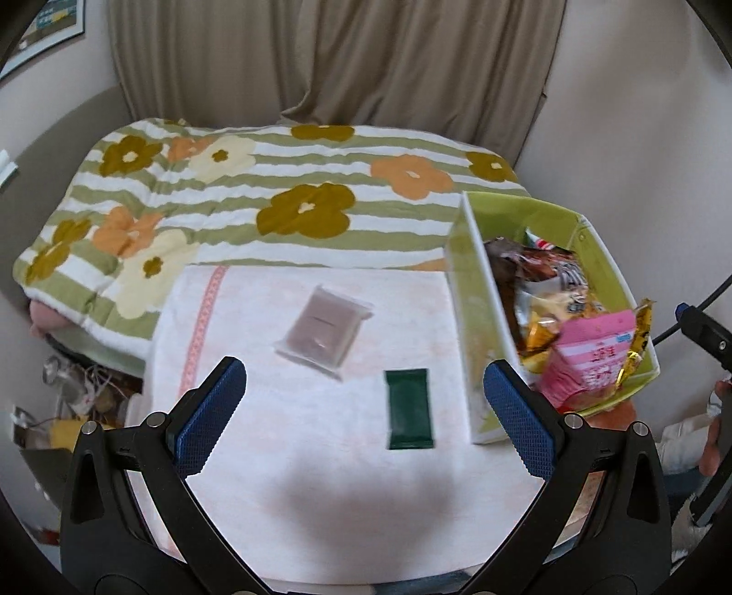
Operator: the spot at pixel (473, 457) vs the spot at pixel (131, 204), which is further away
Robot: The spot at pixel (131, 204)
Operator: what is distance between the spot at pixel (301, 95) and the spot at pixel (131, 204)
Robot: Roughly 896 millimetres
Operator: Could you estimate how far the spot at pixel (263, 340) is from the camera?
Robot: Roughly 334 millimetres
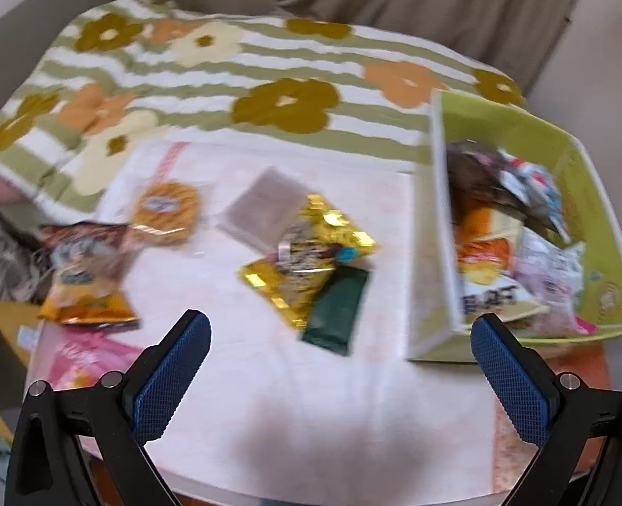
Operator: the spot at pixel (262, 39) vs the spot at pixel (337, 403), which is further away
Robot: The spot at pixel (262, 39)
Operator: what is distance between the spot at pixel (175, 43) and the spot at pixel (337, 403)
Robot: Roughly 1216 millimetres
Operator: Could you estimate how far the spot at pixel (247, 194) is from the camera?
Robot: Roughly 358 millimetres
